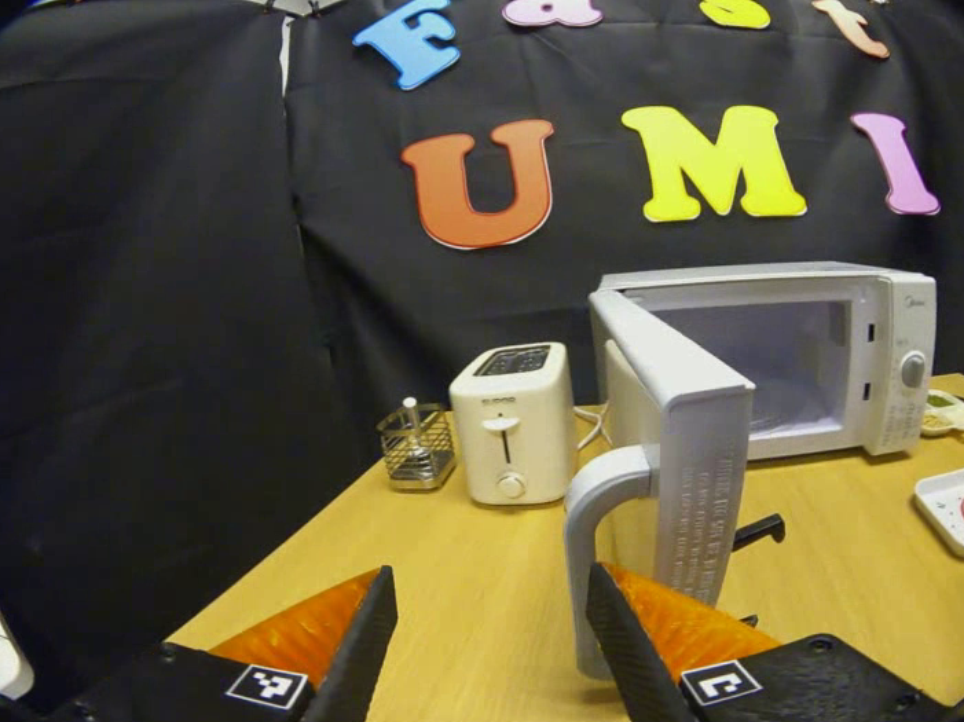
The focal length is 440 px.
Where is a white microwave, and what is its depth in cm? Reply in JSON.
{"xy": [820, 326], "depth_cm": 48.0}
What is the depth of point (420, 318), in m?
0.884
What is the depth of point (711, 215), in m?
0.756
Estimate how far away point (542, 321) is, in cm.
85.6
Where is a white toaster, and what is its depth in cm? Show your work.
Location: (509, 388)
Edges: (455, 432), (573, 419)
Apparent span = √((573 - 455)² + (432 - 419)²) = 119 px
True span ≈ 13.1 cm
Depth = focal length × true span / apparent span = 440 × 13.1 / 119 = 48.4 cm
